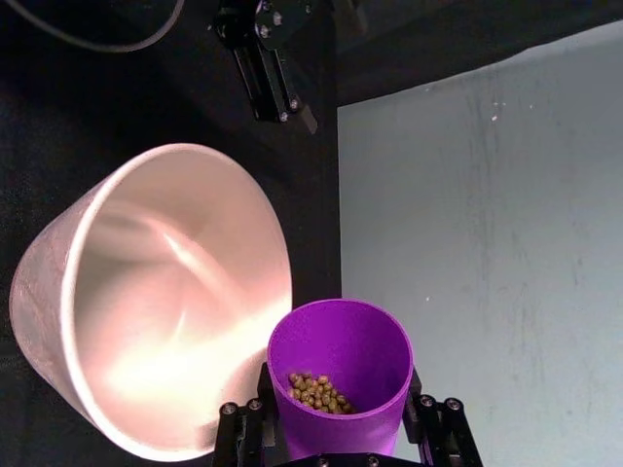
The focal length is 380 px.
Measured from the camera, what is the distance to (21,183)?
17.7 cm

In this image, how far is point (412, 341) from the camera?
718 millimetres

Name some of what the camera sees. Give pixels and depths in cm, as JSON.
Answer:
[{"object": "wide pale pinkish-white bowl", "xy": [61, 262], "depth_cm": 12.3}]

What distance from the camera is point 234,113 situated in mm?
323

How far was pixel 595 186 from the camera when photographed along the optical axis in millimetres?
612

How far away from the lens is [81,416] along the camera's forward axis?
194 mm

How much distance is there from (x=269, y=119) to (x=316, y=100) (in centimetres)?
27.8

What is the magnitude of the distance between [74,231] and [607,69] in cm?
80.1

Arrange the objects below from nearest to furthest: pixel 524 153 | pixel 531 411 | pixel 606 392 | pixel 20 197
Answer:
1. pixel 20 197
2. pixel 606 392
3. pixel 531 411
4. pixel 524 153

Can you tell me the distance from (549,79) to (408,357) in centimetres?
71.8

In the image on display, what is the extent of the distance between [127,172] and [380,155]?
2.302ft

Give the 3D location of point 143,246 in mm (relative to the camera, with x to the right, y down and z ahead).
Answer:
(-95, 7, 219)

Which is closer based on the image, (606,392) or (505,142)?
(606,392)

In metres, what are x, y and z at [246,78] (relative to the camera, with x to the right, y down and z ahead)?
(-0.033, -0.080, 0.196)

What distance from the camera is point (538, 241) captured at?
0.639 m

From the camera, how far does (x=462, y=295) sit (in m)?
0.686

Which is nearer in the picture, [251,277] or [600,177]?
[251,277]

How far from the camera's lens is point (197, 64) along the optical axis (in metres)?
0.287
